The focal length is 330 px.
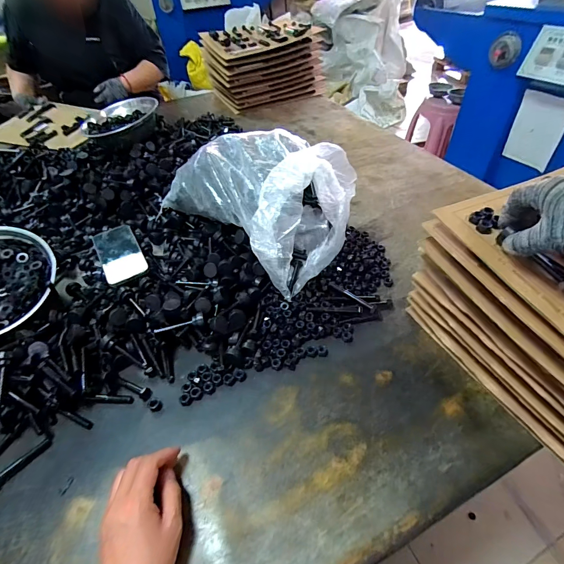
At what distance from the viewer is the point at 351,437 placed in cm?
43.5

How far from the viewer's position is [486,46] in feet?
4.518

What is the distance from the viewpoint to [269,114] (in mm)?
1177

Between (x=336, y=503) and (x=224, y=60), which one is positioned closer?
(x=336, y=503)

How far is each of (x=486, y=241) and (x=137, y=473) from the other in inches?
18.64

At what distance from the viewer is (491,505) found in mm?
970

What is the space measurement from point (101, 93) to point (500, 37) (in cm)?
155.1

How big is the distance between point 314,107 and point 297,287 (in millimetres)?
897

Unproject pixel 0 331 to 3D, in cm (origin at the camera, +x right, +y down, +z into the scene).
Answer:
(-45.2, 7.9, 53.7)

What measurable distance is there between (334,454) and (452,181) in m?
0.707

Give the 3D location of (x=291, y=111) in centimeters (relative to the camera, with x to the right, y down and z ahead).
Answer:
(3.3, -60.2, 118.4)

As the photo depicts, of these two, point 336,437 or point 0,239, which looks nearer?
point 336,437

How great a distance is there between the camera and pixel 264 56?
45.44 inches

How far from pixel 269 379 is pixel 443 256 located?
11.60 inches

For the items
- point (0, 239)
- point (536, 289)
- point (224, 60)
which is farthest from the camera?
point (224, 60)

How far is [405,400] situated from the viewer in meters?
0.462

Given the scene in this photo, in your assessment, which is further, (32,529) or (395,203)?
(395,203)

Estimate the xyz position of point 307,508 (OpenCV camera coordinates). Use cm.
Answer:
(2.9, 25.9, 38.3)

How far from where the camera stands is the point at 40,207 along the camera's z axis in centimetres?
76.1

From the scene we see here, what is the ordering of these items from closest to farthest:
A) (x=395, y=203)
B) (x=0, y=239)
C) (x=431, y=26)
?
(x=0, y=239)
(x=395, y=203)
(x=431, y=26)

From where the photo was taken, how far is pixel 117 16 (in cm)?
122.3

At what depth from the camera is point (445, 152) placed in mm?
1848

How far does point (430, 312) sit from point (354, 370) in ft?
0.475
